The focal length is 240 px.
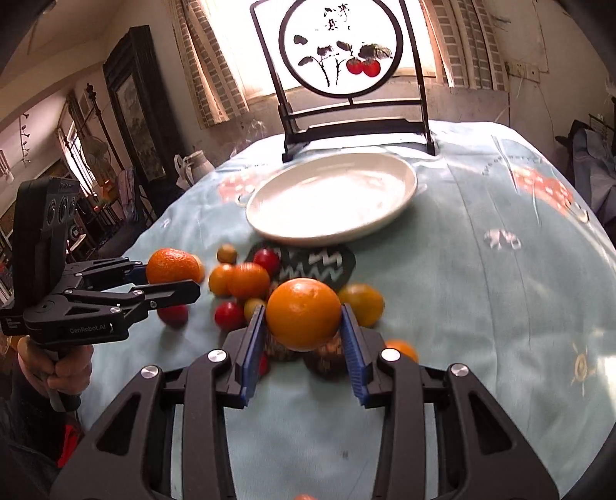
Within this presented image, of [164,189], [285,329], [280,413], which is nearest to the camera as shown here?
[285,329]

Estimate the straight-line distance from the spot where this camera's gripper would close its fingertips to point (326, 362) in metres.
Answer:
0.055

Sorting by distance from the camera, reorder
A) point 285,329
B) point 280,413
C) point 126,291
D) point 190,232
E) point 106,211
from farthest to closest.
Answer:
1. point 106,211
2. point 190,232
3. point 126,291
4. point 280,413
5. point 285,329

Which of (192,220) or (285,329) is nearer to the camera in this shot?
(285,329)

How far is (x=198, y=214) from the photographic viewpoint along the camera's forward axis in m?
0.446

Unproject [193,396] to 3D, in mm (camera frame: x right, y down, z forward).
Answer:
(-31, 40, 50)

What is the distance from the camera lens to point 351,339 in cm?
8.6

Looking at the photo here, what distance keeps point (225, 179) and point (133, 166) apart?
1.646 meters

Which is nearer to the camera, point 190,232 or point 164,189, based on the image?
point 190,232

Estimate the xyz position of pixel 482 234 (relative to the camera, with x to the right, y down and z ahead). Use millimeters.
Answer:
(203, -19, 215)

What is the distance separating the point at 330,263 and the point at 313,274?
22mm

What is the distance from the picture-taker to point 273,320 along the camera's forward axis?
11.1 cm

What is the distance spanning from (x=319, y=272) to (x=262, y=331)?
0.498 ft

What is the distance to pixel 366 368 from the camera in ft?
0.220

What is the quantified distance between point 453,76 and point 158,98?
5.593 ft

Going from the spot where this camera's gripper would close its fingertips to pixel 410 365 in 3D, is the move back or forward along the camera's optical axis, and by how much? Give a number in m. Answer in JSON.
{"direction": "back", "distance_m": 0.065}

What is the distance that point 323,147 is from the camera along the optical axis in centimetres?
56.1

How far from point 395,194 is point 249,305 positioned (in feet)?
0.807

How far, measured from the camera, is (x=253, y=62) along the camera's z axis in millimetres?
980

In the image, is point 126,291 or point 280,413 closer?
point 280,413

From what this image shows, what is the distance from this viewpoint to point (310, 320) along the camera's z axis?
10.5 centimetres

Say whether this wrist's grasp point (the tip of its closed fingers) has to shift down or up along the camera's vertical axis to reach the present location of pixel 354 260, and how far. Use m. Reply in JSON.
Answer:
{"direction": "up", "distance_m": 0.026}

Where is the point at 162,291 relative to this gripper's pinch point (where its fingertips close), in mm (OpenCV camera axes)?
(-102, -8, 15)

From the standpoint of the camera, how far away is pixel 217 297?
26.8 centimetres

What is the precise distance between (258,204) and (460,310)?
0.322m

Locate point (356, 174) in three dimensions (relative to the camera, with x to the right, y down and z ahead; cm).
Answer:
(9.0, -13.4, 39.4)

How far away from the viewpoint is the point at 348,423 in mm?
135
